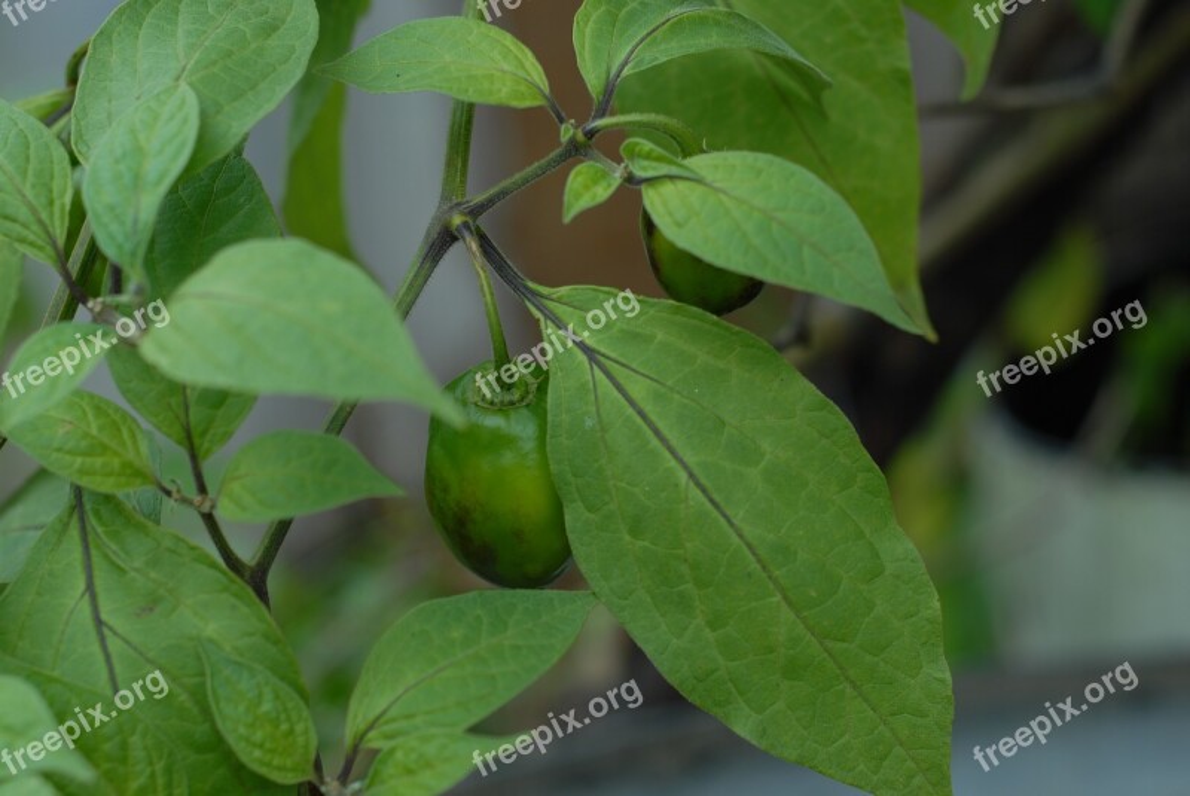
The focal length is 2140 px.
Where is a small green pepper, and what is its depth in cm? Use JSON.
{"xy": [497, 482], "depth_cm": 31.3}
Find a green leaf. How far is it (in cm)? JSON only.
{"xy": [292, 329], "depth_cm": 24.2}
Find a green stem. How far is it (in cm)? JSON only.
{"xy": [345, 409], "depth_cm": 30.5}
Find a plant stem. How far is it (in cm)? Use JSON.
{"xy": [206, 499], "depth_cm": 29.9}
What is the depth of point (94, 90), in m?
0.307
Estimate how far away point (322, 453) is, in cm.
28.6
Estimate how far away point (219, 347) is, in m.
0.244
